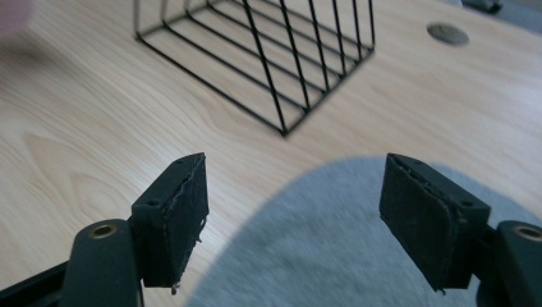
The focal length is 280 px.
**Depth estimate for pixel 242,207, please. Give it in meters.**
It's roughly 0.181 meters from the lens.

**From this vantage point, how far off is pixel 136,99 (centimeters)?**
I'd estimate 23.1 centimeters.

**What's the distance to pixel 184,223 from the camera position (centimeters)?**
Depth: 7.6 centimeters.

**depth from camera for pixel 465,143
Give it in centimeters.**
Depth: 22.9 centimeters.

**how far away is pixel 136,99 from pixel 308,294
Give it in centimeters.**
I get 19.8 centimeters.

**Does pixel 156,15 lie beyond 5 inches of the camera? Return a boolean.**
True

